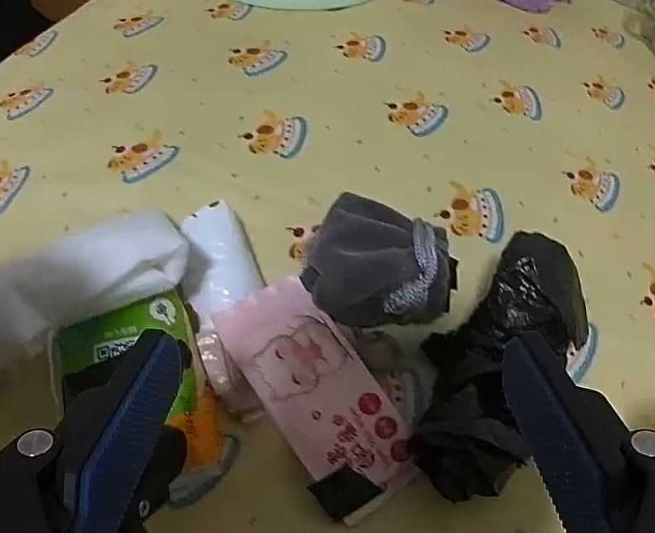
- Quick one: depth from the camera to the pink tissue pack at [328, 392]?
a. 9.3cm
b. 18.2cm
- b. 18.2cm
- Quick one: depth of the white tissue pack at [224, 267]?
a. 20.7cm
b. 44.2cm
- a. 20.7cm
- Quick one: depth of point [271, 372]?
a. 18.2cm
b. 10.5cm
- a. 18.2cm
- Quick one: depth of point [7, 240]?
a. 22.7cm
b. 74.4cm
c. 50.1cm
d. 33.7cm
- a. 22.7cm
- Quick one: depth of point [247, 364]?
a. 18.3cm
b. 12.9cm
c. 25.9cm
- a. 18.3cm
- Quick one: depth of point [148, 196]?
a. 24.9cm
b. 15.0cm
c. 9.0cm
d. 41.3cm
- a. 24.9cm
